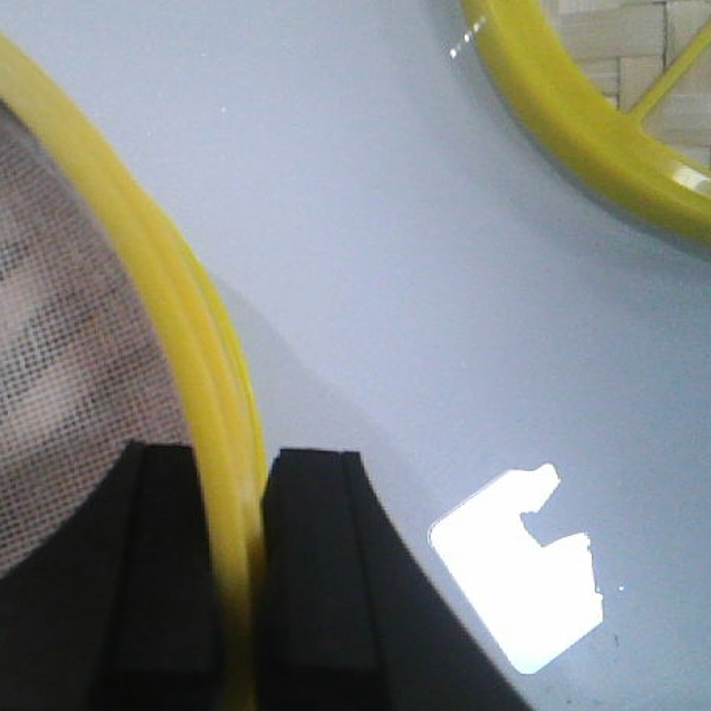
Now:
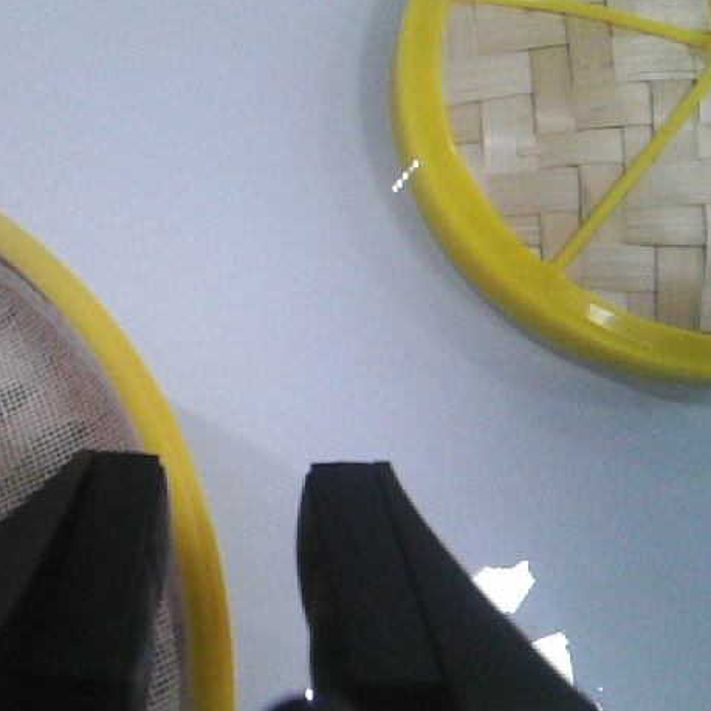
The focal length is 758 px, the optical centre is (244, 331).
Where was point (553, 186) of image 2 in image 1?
[636, 26]
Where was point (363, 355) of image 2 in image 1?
[410, 218]
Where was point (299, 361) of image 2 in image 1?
[341, 223]
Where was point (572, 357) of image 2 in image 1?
[641, 224]
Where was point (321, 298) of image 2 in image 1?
[366, 154]
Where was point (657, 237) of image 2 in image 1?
out of view
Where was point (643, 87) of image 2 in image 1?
out of view
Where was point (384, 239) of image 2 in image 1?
[439, 90]
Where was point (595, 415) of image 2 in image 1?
[662, 289]
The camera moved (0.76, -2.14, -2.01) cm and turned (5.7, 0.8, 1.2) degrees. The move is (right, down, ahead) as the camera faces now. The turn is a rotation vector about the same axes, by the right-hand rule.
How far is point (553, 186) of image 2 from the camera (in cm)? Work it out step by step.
Same point in image 1: (636, 26)
Lens distortion: small
With the camera's turn undone = (636, 26) rotated by (-5.7, -0.8, -1.2) degrees = (604, 105)
Disparity in y = 105 - 186 = -81 px
Pixels from centre = 105 - 331 = -226 px
Depth = (focal length · move down - pixels from centre · move ahead) / disparity = (758 · (-2.14) - (-226) · (-2.01)) / (-81) = (-1622.12 - 454.26) / (-81) = -2076.38 / (-81) = 25.6 cm
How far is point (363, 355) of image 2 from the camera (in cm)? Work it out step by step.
Same point in image 1: (410, 218)
Lens distortion: small
With the camera's turn undone = (410, 218) rotated by (-5.7, -0.8, -1.2) degrees = (396, 291)
Disparity in y = 291 - 355 = -64 px
Pixels from centre = 291 - 331 = -40 px
Depth = (focal length · move down - pixels from centre · move ahead) / disparity = (758 · (-2.14) - (-40) · (-2.01)) / (-64) = (-1622.12 - 80.4) / (-64) = -1702.52 / (-64) = 26.6 cm
